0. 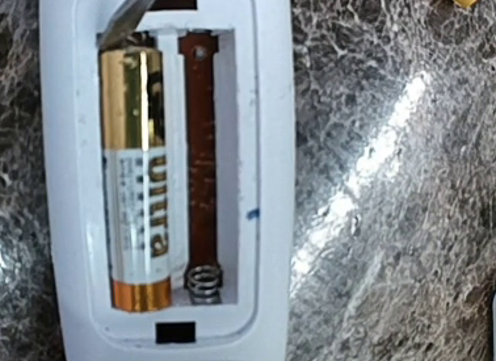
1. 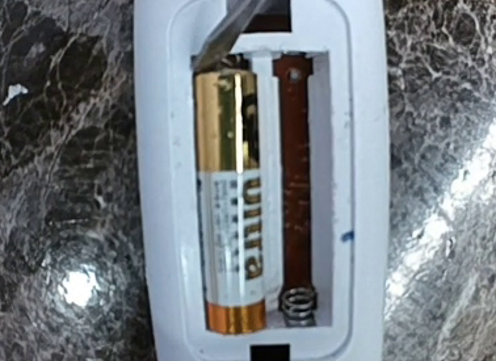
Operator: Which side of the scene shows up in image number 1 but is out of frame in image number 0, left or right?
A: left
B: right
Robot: A
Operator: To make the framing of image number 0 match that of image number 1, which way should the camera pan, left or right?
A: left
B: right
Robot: A
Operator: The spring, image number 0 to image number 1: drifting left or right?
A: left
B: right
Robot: B
